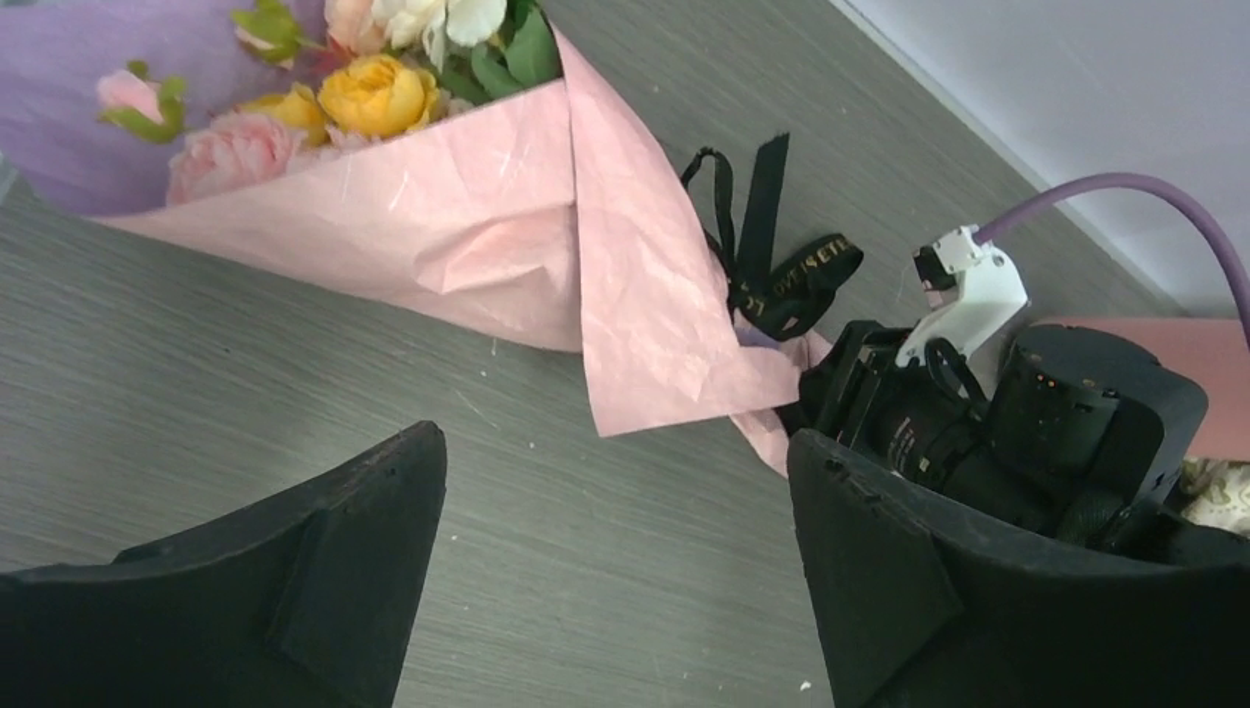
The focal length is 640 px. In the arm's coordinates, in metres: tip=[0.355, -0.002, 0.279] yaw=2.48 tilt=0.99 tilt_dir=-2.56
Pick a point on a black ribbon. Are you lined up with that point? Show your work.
Black ribbon: at (783, 295)
Going straight down, the gripper lands at: (430, 404)
Error right in the picture ≈ 0.251 m
Error up in the picture ≈ 0.079 m
Picture right, in the arm's axes = (cos(yaw), sin(yaw)) = (cos(2.48), sin(2.48)) = (-0.789, 0.614)
Picture up, in the arm's axes = (-sin(yaw), cos(yaw)) = (-0.614, -0.789)
Move = error right × picture right + error up × picture up = 0.251 × (-0.789, 0.614) + 0.079 × (-0.614, -0.789) = (-0.247, 0.092) m
Goal = tip + move = (0.355, -0.002) + (-0.247, 0.092) = (0.108, 0.090) m
Distance to move = √((-0.247)² + 0.092²) = 0.264 m
Lined up (within 0.02 m)? 0.264 ≥ 0.02, so no
